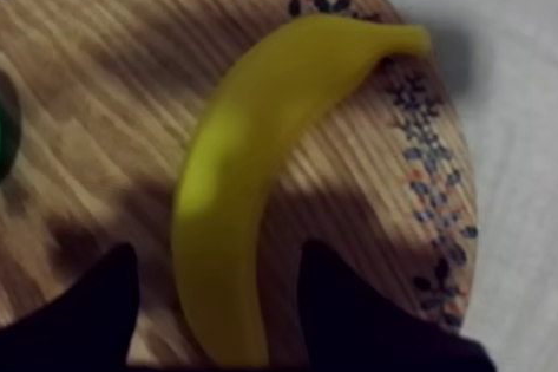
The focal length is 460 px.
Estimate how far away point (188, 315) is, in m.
0.156
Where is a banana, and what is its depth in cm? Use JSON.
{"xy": [266, 125], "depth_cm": 14.5}
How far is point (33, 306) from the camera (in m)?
0.192
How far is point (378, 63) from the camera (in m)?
0.164
